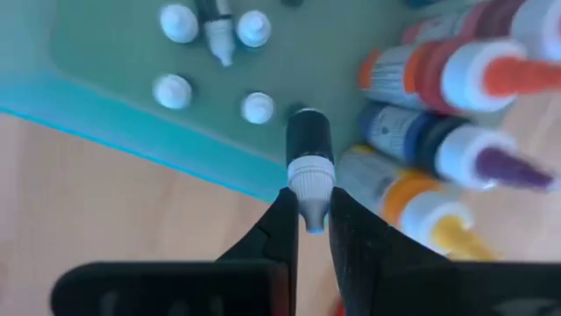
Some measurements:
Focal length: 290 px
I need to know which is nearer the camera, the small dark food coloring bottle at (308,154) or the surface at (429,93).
small dark food coloring bottle at (308,154)
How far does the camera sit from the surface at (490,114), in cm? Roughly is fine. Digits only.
23
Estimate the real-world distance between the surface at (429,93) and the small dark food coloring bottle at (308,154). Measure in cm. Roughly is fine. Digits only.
7
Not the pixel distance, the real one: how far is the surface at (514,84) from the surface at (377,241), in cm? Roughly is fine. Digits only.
8
